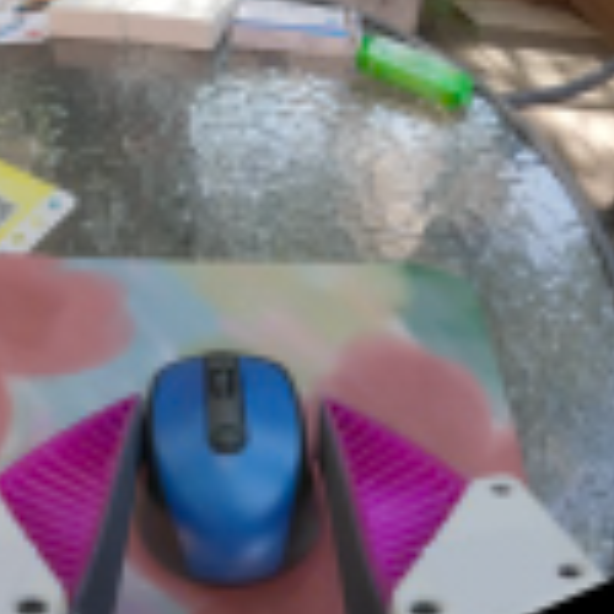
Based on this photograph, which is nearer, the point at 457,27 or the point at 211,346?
the point at 211,346

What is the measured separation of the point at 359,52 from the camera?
1.270ft

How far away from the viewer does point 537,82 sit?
190.3 cm

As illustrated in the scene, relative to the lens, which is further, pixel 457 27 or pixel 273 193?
pixel 457 27

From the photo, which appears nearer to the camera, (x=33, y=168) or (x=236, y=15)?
(x=33, y=168)

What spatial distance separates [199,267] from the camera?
0.257m

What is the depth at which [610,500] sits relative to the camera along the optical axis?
0.203 metres

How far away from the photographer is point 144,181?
0.289 metres

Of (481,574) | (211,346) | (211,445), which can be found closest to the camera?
(481,574)

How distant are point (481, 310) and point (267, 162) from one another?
0.150 m

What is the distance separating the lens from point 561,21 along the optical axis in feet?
7.928

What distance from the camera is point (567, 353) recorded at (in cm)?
25.0

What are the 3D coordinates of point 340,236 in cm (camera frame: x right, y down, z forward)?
(1.8, -3.7, 28.1)

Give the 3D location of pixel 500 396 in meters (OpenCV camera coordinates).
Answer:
(0.089, 0.043, 0.233)

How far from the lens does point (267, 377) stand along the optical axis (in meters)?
0.172

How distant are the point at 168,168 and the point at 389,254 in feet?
0.445

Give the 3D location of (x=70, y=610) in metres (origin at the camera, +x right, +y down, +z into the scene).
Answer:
(-0.035, 0.052, 0.071)

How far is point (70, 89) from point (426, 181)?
258 millimetres

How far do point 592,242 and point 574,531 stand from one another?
0.182m

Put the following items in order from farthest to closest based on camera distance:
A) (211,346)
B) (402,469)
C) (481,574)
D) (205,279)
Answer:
(205,279) → (211,346) → (402,469) → (481,574)

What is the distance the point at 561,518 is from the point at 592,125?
1.977m

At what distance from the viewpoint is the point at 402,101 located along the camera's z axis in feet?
1.205

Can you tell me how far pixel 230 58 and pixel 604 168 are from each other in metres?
1.633
